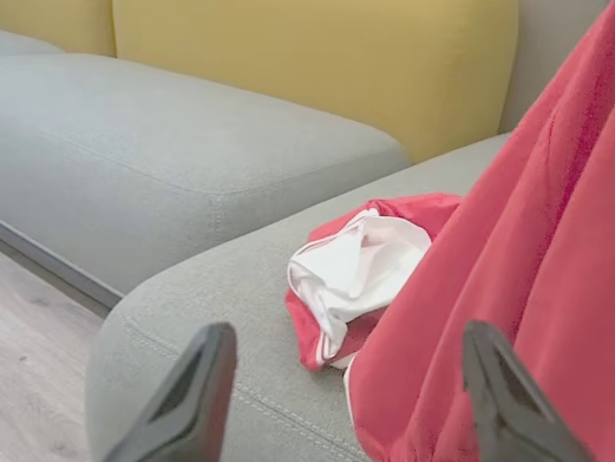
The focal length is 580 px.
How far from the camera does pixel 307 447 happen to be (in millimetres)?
416

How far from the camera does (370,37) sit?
1239 millimetres

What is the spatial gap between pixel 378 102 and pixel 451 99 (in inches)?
6.42

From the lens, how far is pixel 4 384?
948mm

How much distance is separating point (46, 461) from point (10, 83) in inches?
33.31

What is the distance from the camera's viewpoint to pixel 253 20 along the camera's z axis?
145.1 centimetres

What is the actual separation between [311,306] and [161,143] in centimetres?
62.8

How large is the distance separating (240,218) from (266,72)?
70.7 cm

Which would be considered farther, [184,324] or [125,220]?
[125,220]

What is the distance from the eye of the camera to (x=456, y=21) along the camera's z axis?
3.707 feet

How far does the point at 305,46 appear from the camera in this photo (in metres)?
1.362

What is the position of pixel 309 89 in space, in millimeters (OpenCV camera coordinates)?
(6, -331, 1378)

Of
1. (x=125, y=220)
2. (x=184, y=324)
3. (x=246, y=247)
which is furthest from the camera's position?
(x=125, y=220)

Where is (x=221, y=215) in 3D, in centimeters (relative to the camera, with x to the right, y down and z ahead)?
(-12.4, -2.2, 85.3)

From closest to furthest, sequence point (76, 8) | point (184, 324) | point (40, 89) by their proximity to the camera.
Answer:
point (184, 324) < point (40, 89) < point (76, 8)

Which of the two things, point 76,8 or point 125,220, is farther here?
point 76,8

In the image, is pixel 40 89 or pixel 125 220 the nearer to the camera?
pixel 125 220

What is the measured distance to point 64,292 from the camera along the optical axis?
1.211 metres

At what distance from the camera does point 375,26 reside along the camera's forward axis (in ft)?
4.023

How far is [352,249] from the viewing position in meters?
0.430

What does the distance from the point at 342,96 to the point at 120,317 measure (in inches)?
34.88

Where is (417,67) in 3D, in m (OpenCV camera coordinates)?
(0.223, -0.333, 1.181)

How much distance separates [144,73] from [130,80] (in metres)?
0.104
